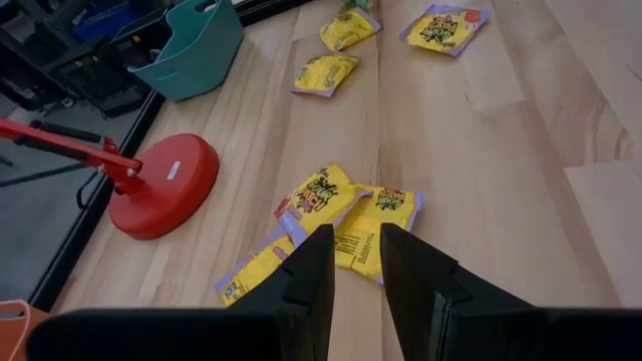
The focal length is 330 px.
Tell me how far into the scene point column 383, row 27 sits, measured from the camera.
17.3 in.
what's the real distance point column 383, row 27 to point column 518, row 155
10.7 in.
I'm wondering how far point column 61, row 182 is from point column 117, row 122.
23.9 in.
